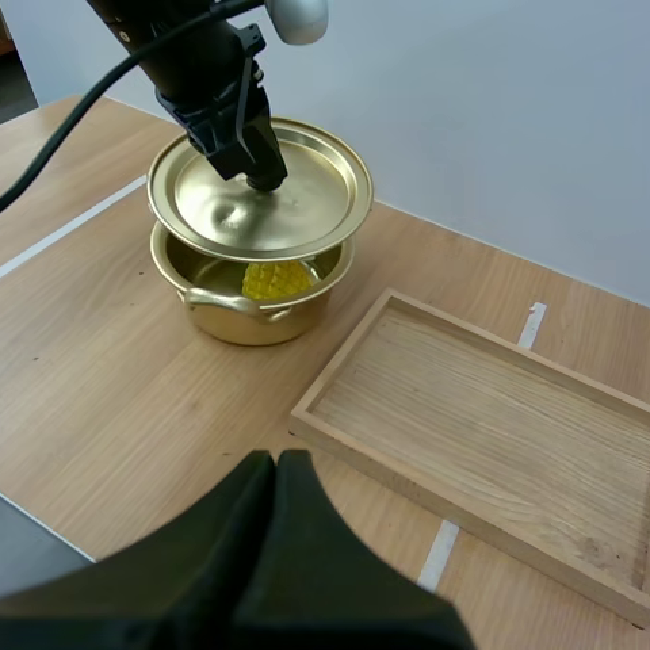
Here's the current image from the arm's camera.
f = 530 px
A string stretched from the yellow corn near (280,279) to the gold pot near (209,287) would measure 9 centimeters.
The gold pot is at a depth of 47 centimeters.
